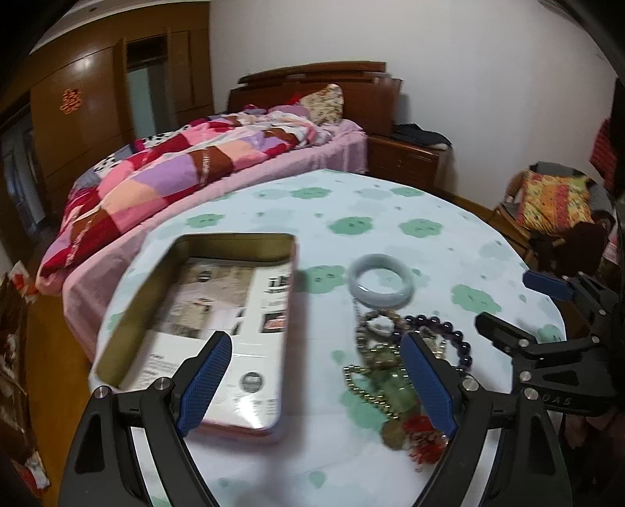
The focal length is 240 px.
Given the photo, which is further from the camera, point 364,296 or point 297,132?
point 297,132

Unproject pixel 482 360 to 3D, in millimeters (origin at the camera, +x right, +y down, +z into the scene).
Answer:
(155, 85, 172)

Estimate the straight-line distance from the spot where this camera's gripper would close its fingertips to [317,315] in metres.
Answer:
0.098

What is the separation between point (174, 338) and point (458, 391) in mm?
227

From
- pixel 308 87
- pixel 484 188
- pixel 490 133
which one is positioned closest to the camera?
pixel 490 133

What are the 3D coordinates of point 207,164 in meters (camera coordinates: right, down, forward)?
(-0.439, -0.428, 0.846)

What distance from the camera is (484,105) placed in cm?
105.9

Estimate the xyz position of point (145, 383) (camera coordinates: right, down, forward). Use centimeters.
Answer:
(-14.5, 9.9, 15.1)

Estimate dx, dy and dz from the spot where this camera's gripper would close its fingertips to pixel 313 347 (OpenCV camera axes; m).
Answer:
(-0.001, 0.033, 0.070)

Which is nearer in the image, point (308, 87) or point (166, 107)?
point (308, 87)

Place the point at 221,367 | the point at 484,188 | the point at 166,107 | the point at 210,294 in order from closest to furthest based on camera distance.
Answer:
the point at 221,367, the point at 210,294, the point at 484,188, the point at 166,107

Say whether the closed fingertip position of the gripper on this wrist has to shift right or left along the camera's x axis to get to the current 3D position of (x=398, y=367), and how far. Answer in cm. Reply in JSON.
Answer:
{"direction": "right", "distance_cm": 6.3}

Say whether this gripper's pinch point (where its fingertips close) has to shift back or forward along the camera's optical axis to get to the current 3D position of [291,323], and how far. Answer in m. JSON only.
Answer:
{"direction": "forward", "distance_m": 0.089}

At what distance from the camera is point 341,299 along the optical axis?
9.51 inches

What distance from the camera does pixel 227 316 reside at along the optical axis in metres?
0.222

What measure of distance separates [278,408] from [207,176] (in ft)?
3.103

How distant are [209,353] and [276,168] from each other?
107.6cm

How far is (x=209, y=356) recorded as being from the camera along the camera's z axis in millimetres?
86

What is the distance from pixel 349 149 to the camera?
4.518 ft

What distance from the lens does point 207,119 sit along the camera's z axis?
1.793 meters

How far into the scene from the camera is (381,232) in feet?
1.067

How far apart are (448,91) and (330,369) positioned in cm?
192.6

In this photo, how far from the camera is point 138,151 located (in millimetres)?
1327

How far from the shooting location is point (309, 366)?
0.613 feet

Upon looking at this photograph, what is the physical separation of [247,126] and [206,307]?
1.370m
